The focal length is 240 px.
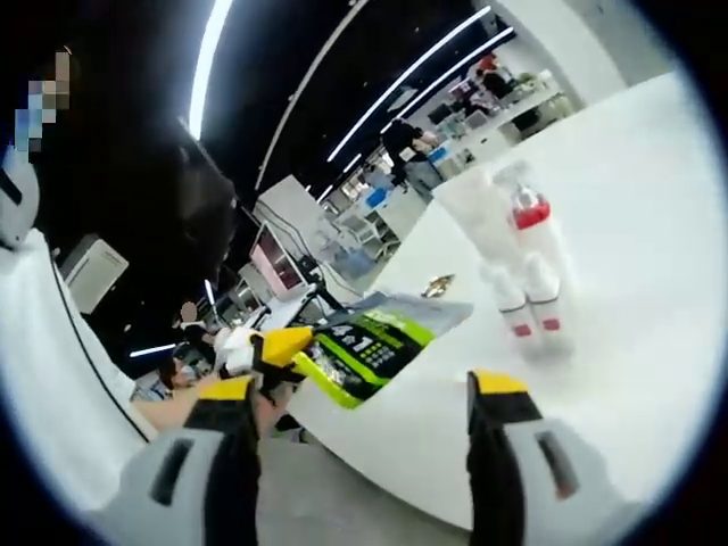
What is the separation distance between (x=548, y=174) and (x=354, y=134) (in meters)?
5.064

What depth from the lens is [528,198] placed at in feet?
0.532

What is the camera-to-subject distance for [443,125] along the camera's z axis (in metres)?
4.021

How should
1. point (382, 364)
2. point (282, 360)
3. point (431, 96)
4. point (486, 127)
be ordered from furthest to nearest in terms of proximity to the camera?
point (431, 96)
point (486, 127)
point (282, 360)
point (382, 364)

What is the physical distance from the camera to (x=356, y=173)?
15.629 ft

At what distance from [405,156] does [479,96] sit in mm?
2742

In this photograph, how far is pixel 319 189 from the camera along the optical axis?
205.62 inches

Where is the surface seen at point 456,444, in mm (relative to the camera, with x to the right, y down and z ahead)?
(93, 170, 176)

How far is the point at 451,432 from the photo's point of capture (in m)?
0.193

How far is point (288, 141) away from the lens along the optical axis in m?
3.708

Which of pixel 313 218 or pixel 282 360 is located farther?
pixel 313 218

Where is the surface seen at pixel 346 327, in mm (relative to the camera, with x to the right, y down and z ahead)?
(-11, 41, 172)

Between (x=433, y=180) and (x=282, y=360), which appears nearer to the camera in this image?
(x=282, y=360)

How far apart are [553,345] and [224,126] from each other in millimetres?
3268

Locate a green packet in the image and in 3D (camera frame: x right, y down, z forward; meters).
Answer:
[370, 339], at (0.005, 0.045, 0.155)

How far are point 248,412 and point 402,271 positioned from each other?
0.625m

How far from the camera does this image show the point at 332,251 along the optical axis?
441.6cm

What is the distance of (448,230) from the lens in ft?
2.112
